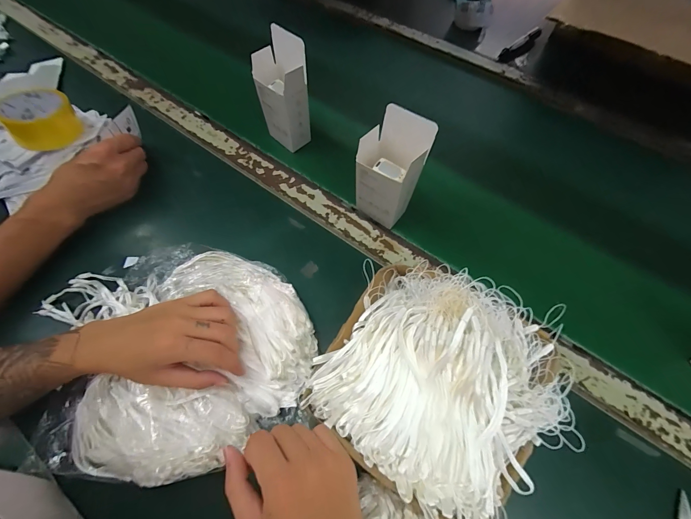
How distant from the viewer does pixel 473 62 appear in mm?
614

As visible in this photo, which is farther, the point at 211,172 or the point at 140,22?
the point at 140,22

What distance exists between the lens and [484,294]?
0.323 meters

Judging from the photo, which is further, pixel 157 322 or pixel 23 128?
pixel 23 128

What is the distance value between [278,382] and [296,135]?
359 mm

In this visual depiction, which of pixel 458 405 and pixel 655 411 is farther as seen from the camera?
pixel 655 411

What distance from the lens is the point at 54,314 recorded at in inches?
15.23

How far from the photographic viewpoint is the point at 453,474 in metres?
0.270

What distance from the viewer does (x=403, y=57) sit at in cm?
63.8

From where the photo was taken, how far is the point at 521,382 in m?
0.300

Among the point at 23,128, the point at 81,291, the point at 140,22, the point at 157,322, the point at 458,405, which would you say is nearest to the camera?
the point at 458,405

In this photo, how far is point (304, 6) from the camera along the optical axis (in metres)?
0.742

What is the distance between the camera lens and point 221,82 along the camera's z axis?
960 millimetres

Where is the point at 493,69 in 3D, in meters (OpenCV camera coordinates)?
(0.276, -0.352, 0.602)

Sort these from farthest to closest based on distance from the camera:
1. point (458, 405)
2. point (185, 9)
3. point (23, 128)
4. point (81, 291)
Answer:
point (185, 9) > point (23, 128) > point (81, 291) > point (458, 405)

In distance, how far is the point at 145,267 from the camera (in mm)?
401

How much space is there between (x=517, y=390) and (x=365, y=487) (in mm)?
163

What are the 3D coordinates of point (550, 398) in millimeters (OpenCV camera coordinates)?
(180, 122, 285)

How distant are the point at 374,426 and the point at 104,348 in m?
0.264

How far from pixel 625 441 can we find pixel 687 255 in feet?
0.964

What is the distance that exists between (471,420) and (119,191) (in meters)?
0.510

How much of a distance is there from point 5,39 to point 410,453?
38.07 inches

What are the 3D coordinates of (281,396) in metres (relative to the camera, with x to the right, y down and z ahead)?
(-0.070, 0.149, 0.346)
